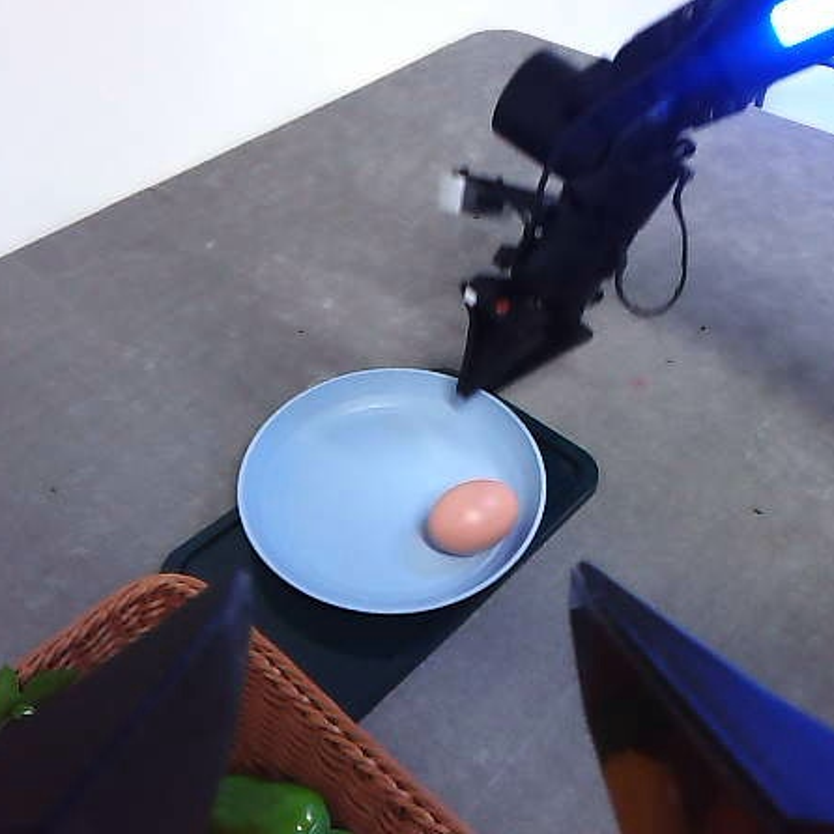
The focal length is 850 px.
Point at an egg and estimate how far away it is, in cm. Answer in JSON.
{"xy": [475, 515], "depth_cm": 53.6}
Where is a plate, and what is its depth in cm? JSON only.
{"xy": [346, 470], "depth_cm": 60.5}
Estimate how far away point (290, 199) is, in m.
0.881
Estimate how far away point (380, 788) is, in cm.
39.1
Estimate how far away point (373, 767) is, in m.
0.394
